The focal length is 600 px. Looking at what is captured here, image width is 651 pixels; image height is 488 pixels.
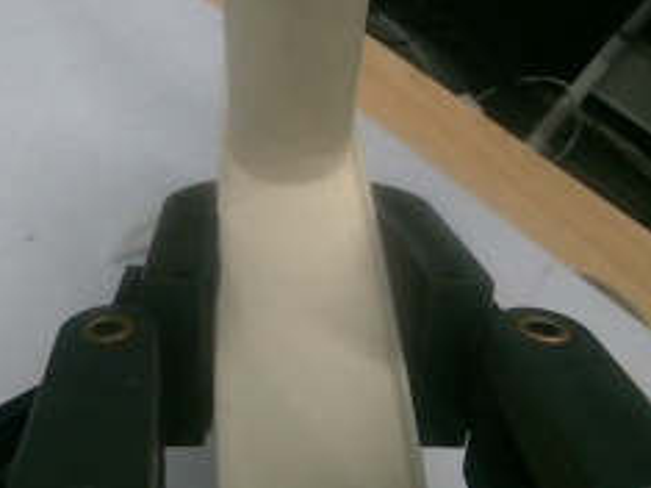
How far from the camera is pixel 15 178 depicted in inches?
6.95

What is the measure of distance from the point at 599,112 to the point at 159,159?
1.43 metres

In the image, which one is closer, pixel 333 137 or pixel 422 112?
pixel 333 137

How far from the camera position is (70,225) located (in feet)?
0.57

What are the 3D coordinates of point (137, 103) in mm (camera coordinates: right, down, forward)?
(-71, -53, 219)

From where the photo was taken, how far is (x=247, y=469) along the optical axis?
7.1 centimetres

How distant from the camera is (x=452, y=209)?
246 mm

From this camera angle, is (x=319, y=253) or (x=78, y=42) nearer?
(x=319, y=253)

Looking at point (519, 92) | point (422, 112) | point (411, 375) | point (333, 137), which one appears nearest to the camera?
point (411, 375)

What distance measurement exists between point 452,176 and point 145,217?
0.512 ft

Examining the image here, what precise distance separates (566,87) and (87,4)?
1397mm

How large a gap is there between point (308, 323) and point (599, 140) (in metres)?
1.66

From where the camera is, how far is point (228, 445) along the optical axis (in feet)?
0.24

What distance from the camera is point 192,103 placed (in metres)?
0.23

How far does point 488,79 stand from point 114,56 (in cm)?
151.4

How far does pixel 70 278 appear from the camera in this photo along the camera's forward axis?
163 millimetres

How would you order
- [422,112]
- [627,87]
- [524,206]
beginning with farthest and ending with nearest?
[627,87]
[422,112]
[524,206]

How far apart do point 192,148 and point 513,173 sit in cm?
17.1

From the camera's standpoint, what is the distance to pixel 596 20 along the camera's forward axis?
1372 millimetres

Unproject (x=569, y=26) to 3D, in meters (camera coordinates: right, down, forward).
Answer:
(0.544, -0.493, 1.422)

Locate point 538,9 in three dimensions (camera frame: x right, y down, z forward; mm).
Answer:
(491, -548, 1458)

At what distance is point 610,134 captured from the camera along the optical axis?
1.46 metres
